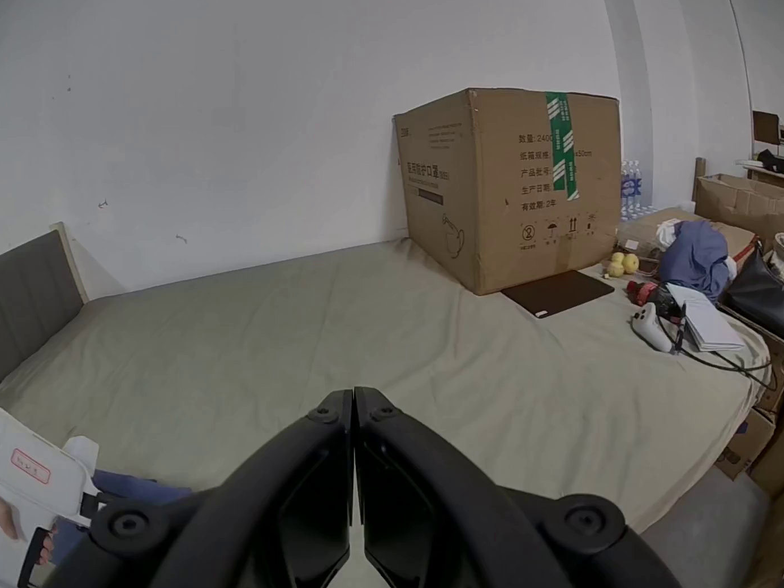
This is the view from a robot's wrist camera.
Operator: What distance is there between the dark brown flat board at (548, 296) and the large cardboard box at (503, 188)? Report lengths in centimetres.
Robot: approximately 28.5 cm
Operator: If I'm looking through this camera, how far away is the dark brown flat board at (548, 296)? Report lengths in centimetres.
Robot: approximately 69.3 cm
